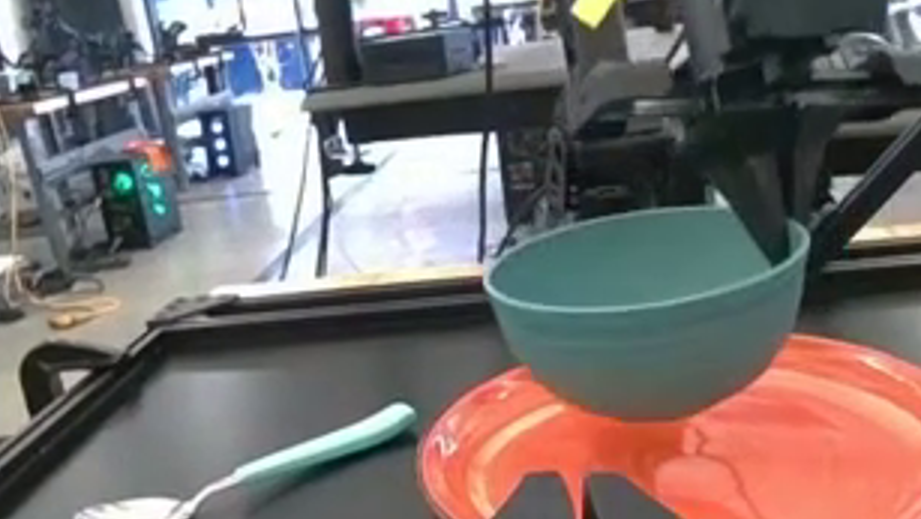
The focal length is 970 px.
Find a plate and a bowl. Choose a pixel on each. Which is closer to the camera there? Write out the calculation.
Plate: at (826, 475), depth ≈ 45.8 cm
Bowl: at (634, 343), depth ≈ 40.5 cm
Depths: 40.5 < 45.8
Closer to the camera: bowl
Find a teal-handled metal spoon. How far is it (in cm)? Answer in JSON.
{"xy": [139, 514], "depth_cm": 50.0}
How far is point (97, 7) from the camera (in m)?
5.067
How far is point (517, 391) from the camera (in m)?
0.550
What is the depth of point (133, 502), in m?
0.521
